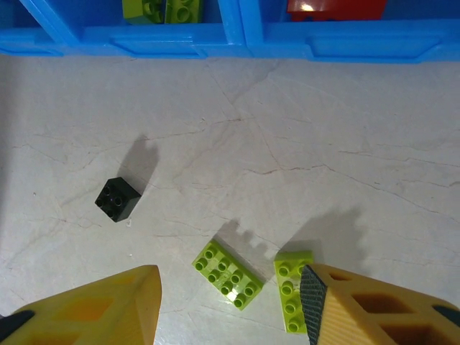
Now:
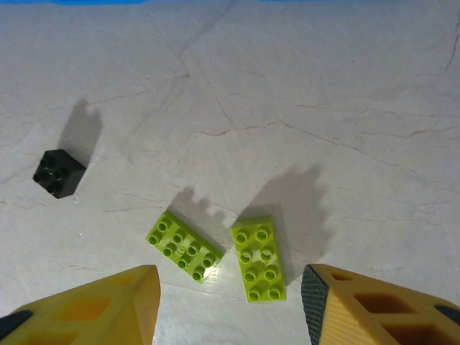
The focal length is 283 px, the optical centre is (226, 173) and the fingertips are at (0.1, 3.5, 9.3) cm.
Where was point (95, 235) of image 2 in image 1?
[144, 257]
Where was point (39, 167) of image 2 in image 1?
[102, 193]
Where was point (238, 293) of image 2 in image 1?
[276, 322]
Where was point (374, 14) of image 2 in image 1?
[416, 73]
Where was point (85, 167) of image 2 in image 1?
[140, 194]
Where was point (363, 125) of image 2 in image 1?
[404, 172]
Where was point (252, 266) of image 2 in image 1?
[292, 298]
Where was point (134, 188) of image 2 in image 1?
[184, 217]
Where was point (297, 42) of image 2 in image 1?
[343, 95]
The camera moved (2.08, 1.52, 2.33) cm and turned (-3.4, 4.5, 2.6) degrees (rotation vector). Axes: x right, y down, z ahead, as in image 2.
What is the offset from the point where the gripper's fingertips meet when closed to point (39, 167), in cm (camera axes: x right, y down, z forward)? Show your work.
Same point in image 1: (102, 193)
Lens distortion: small
Without the rotation = (102, 193) rotated by (3.4, -4.5, -2.6) degrees = (76, 183)
Disparity in x = 76 - 39 = 37 px
Pixels from centre = 76 - 226 = -150 px
Depth = (focal length * move right - pixels from centre * move ahead) / disparity = (283 * 2.08 - (-150) * 2.33) / 37 = (588.64 - (-349.5)) / 37 = 938.14 / 37 = 25.4 cm
Right of the camera = (x - centre x) * depth / focal length = (39 - 226) * 25.4 / 283 = -16.8 cm
Down from the camera = (y - centre y) * depth / focal length = (167 - 173) * 25.4 / 283 = -0.5 cm
Offset = (right, down, depth) - fingertips = (-16.8, -0.5, 25.4) - (0.1, 3.5, 9.3) = (-16.9, -4.0, 16.1) cm
Would closing now pinch that exact spot? no
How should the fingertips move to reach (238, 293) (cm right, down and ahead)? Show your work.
Same point in image 1: (276, 322)
Lens distortion: small
Without the rotation = (276, 322) rotated by (3.4, -4.5, -2.6) degrees = (258, 298)
Disparity in x = 258 - 238 = 20 px
Pixels from centre = 258 - 226 = 32 px
Depth = (focal length * move right - pixels from centre * move ahead) / disparity = (283 * 2.08 - 32 * 2.33) / 20 = (588.64 - 74.56) / 20 = 514.08 / 20 = 25.7 cm
Right of the camera = (x - centre x) * depth / focal length = (238 - 226) * 25.7 / 283 = 1.1 cm
Down from the camera = (y - centre y) * depth / focal length = (293 - 173) * 25.7 / 283 = 10.9 cm
Offset = (right, down, depth) - fingertips = (1.1, 10.9, 25.7) - (0.1, 3.5, 9.3) = (1.0, 7.4, 16.4) cm
Would closing now pinch that exact spot? no
